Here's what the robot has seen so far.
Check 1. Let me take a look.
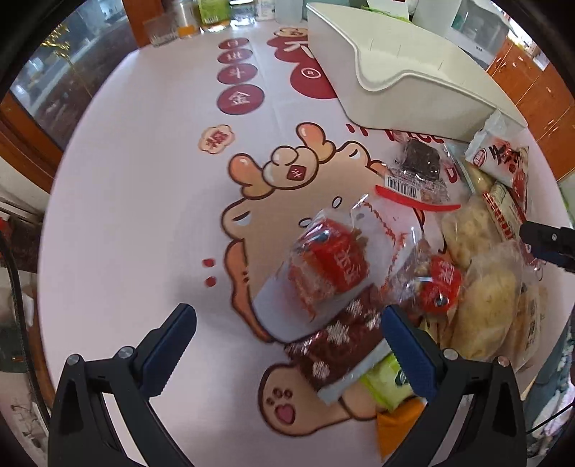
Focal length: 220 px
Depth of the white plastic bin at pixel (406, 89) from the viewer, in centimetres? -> The white plastic bin at pixel (406, 89) sits about 15.9 cm away.
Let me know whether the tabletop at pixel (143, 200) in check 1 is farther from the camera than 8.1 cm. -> Yes.
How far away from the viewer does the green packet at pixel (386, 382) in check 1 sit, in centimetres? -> That's 12.3 cm.
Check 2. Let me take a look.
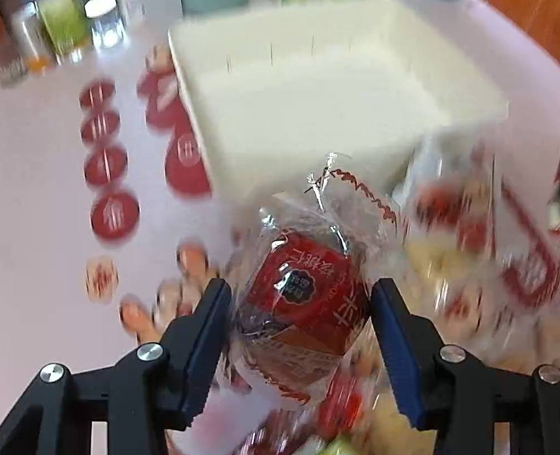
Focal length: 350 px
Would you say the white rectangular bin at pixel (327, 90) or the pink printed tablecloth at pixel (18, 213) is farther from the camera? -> The white rectangular bin, it's more distant.
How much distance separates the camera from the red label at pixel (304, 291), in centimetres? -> Roughly 10.8 cm.
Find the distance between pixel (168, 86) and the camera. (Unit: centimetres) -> Estimated at 40.1 cm.
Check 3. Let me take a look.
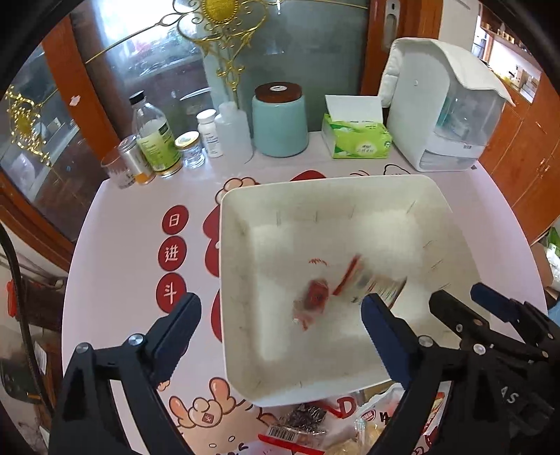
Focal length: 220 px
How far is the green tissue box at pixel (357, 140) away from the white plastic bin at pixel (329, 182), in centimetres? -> Best guess: 17.5 cm.
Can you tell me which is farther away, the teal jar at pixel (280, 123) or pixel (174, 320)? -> The teal jar at pixel (280, 123) is the more distant one.
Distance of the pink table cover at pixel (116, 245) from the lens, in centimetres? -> 33.2 cm from the camera.
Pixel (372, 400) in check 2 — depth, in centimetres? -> The depth is 20.9 cm.
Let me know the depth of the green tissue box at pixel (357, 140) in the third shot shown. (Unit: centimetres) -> Maybe 36.5 cm.
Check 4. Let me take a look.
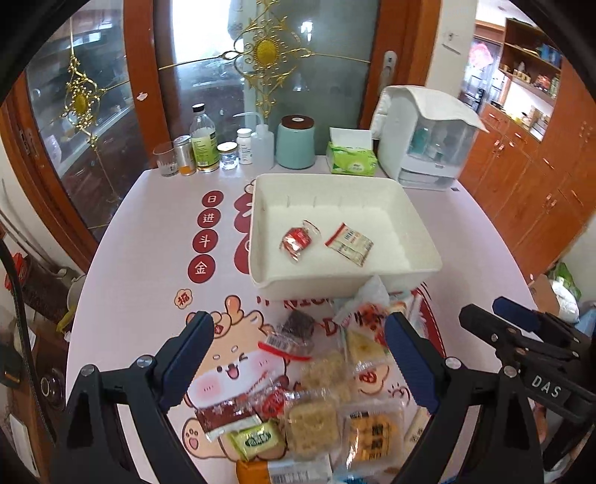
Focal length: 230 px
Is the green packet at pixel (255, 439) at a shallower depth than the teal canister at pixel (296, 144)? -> Yes.
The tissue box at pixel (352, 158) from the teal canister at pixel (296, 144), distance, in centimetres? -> Roughly 15.5 cm in a straight line.
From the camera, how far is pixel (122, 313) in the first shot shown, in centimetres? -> Looks like 14.9 cm.
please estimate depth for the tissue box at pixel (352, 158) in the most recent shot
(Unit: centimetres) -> Looks like 57.2 cm.
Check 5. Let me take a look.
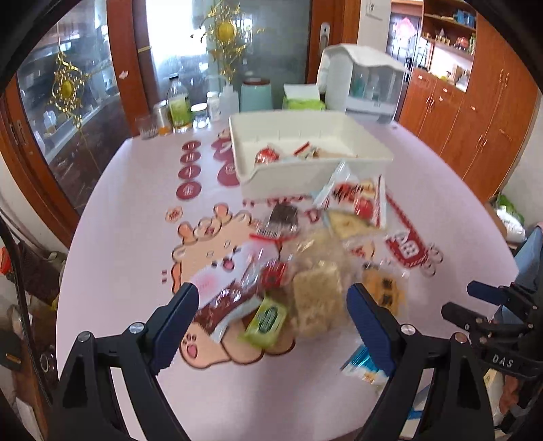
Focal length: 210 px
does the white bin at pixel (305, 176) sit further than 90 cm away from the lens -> No.
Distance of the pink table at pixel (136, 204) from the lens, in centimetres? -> 38.0 cm from the camera.
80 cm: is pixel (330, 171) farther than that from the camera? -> No.
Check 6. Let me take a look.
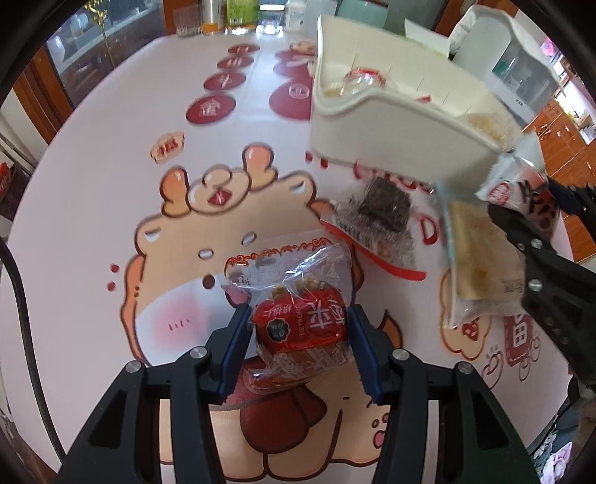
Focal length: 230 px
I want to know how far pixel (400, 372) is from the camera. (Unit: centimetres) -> It's 6.6 cm away.
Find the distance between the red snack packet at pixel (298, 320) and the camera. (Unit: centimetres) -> The camera is 9.8 cm from the red snack packet at pixel (298, 320).
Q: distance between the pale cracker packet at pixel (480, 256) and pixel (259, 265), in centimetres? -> Just about 18.0 cm.
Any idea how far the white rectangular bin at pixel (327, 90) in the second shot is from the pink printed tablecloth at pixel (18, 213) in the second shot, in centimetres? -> Looks like 40.4 cm.
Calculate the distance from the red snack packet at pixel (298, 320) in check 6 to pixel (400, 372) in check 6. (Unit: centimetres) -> It comes to 4.9 cm.
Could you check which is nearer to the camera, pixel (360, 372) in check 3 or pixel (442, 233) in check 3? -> That's pixel (360, 372) in check 3.
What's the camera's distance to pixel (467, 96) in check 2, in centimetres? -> Approximately 33.8 cm.
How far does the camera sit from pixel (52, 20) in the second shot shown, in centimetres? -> 36.0 cm.
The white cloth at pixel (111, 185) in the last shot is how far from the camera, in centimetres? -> It's about 15.6 cm away.
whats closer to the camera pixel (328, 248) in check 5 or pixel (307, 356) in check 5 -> Pixel (307, 356) in check 5 is the nearer one.
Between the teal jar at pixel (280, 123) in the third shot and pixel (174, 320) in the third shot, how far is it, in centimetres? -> About 35.9 cm, straight-line.
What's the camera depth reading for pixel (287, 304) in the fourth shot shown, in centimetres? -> 37.0 cm, roughly.
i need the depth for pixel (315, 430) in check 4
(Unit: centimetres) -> I'd say 21.5 cm.
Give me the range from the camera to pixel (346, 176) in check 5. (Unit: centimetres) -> The depth is 32.0 cm.
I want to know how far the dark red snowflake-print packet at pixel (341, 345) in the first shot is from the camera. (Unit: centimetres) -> The dark red snowflake-print packet at pixel (341, 345) in the first shot sits about 13.4 cm away.
